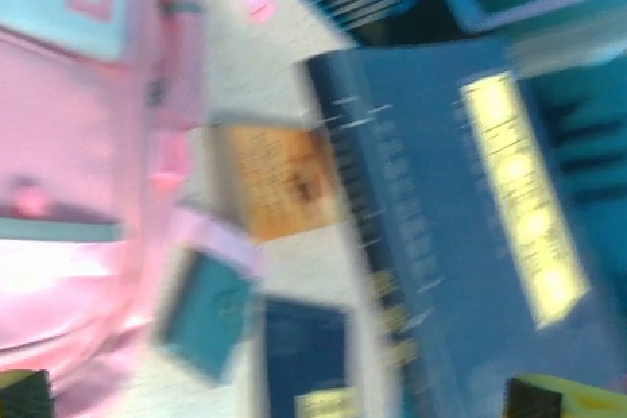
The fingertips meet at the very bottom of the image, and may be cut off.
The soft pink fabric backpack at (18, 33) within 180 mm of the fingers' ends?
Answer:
no
